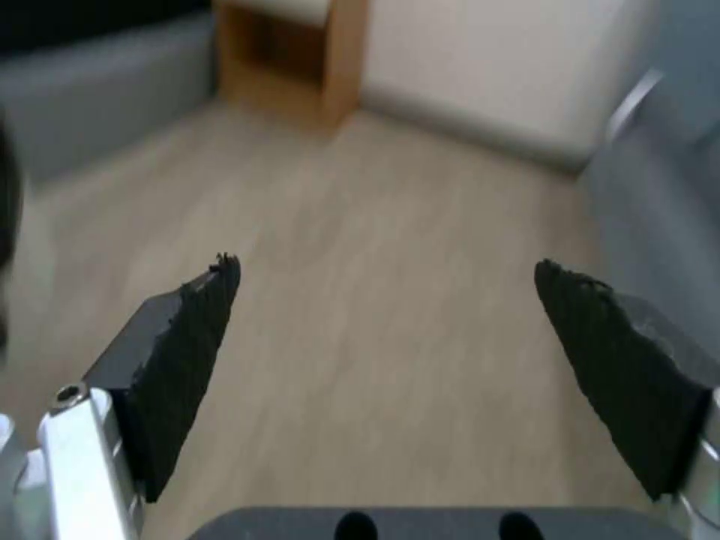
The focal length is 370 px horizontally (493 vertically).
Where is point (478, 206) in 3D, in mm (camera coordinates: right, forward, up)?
(327, 1034, 136)

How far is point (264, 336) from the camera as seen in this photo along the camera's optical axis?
62.0 cm

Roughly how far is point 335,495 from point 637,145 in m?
0.85

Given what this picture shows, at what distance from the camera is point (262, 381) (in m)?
0.56

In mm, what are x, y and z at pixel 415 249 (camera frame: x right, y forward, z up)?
(125, 855, 37)

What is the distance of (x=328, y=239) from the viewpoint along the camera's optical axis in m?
0.83

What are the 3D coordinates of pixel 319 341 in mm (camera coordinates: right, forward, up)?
(-73, 632, -92)

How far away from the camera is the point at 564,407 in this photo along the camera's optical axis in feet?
2.04

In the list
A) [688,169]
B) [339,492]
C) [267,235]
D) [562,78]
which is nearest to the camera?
[339,492]

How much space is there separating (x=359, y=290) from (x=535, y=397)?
1.140 ft

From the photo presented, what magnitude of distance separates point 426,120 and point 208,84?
76.2 cm

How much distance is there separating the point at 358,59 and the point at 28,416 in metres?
1.16

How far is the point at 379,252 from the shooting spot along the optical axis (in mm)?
824

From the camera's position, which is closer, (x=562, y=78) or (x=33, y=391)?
(x=33, y=391)

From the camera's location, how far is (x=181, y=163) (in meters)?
0.94

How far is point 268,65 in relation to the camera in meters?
1.39

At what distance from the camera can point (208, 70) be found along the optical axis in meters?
1.17

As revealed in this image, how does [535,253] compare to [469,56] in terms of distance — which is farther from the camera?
[469,56]

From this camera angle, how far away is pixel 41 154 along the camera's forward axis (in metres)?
0.77

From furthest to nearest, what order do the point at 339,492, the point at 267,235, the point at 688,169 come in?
the point at 267,235 → the point at 688,169 → the point at 339,492

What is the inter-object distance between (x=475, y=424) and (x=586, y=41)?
1034 millimetres

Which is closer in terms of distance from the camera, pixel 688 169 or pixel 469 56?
pixel 688 169
